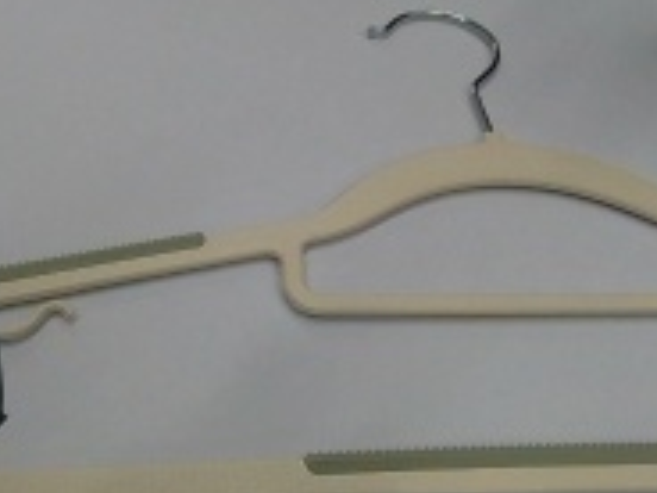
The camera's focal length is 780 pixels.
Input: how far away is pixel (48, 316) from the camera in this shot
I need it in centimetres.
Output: Approximately 21 centimetres
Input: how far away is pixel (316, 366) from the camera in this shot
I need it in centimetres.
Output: Approximately 22 centimetres
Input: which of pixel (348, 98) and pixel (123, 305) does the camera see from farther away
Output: Pixel (348, 98)
